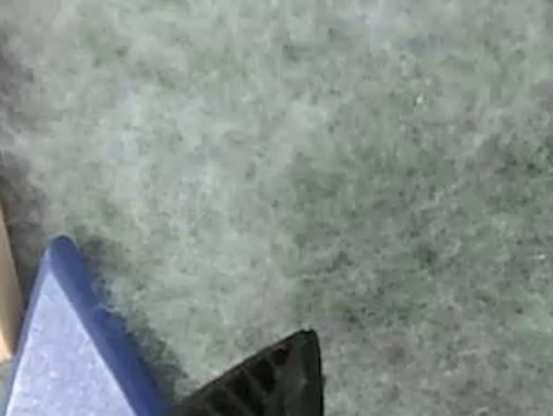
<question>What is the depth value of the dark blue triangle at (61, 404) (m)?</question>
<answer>Roughly 0.131 meters.</answer>
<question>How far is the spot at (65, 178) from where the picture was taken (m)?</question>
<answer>Around 0.130 meters.</answer>
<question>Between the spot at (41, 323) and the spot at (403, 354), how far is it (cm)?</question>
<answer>Approximately 5.5 centimeters.</answer>
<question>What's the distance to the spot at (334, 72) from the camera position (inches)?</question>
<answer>Depth: 4.8 inches.</answer>
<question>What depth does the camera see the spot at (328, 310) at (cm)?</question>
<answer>That's 13.0 centimeters.</answer>
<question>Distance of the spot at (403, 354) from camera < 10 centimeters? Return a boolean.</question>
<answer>false</answer>
